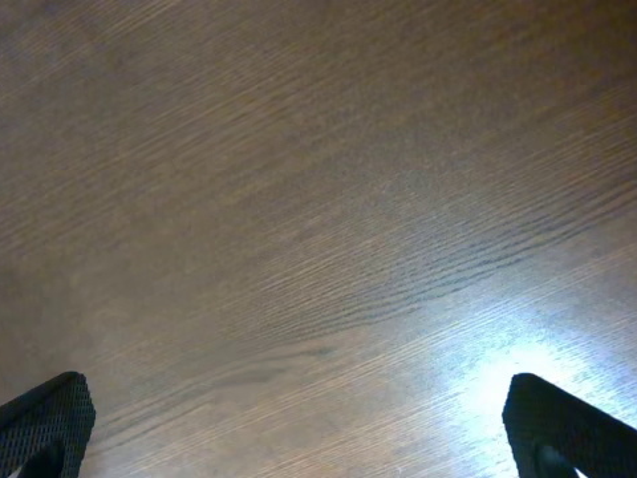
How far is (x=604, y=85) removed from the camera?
0.314 m

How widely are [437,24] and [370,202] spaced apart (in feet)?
0.436

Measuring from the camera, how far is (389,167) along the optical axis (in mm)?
318

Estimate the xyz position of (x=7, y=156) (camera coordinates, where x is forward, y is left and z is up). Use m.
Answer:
(0.309, 0.234, 0.062)

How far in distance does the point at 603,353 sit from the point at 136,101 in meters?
0.401

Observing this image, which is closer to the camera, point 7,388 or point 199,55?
point 199,55

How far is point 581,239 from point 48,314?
41.2 centimetres

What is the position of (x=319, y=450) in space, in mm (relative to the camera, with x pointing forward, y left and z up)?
(346, 0, -170)

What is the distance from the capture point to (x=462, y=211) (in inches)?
12.73

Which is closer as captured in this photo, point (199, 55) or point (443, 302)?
point (199, 55)

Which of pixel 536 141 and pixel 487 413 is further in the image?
pixel 487 413

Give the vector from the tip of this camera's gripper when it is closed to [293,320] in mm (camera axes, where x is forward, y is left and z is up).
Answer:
(237, 14, -28)

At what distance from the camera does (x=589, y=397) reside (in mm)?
345

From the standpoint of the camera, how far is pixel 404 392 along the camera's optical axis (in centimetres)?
34.1

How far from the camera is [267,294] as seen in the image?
328mm

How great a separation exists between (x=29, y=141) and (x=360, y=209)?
0.252m

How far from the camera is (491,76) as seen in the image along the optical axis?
12.25 inches

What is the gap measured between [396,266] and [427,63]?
148 mm

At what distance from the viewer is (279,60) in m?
0.306

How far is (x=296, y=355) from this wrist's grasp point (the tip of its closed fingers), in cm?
24.7

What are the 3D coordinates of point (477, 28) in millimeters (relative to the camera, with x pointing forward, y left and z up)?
(307, -111, 148)

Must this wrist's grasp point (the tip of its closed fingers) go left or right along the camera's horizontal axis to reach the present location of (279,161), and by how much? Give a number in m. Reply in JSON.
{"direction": "left", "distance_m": 0.024}

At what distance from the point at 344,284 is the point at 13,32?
305 millimetres

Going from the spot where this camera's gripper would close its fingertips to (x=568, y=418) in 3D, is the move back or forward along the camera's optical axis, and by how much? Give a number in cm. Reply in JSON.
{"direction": "back", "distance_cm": 1.9}

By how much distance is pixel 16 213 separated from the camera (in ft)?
1.033
